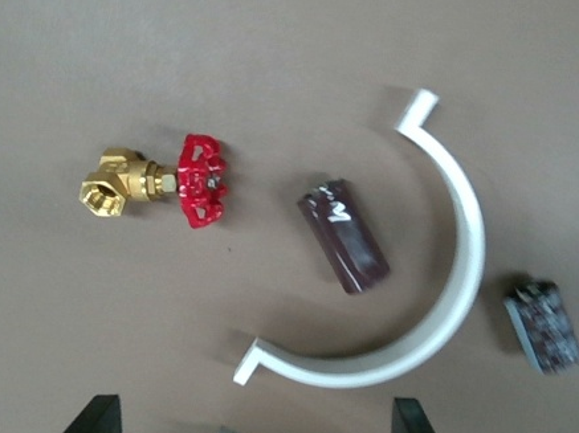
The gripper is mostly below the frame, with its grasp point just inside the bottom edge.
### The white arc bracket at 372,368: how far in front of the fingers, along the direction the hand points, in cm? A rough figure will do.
14 centimeters.

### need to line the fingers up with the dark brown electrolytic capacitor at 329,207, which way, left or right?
Right.

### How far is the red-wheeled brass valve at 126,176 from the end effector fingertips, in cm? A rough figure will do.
17 centimeters.

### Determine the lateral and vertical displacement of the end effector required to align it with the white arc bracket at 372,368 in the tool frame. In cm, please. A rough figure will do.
Right 6 centimeters; down 3 centimeters.

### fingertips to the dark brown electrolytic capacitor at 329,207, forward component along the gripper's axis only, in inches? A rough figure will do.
5 inches.

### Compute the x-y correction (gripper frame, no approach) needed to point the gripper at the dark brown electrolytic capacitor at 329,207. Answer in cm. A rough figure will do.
Right 3 centimeters; up 7 centimeters.

